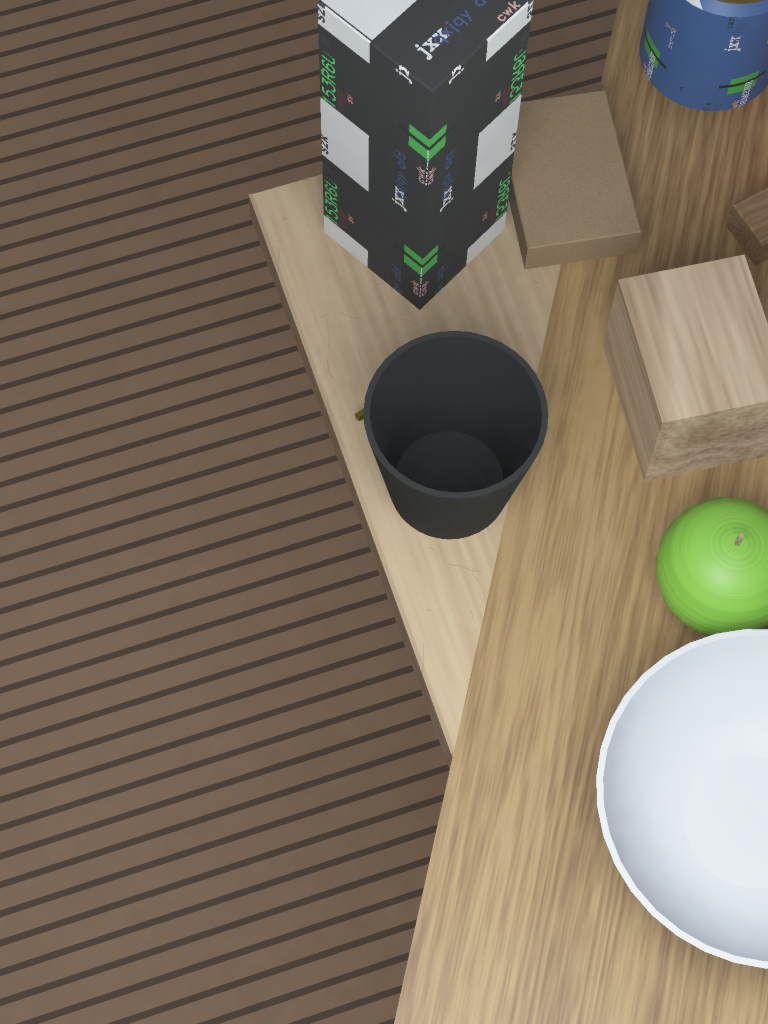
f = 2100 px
Query: What depth would a depth sensor at the camera report for the cup located at (454,429)? A rough figure will do. Tell me briefly.
Result: Depth: 107 centimetres.
Query: I'm trying to figure out if the box located at (570,183) or the spot at (246,694) is closer to the camera. Which? Tell me briefly.
Result: The box located at (570,183), it seems.
Query: Which is nearer in depth, the spot at (74,654) or the spot at (710,15)? Tell me briefly.
Result: The spot at (710,15).
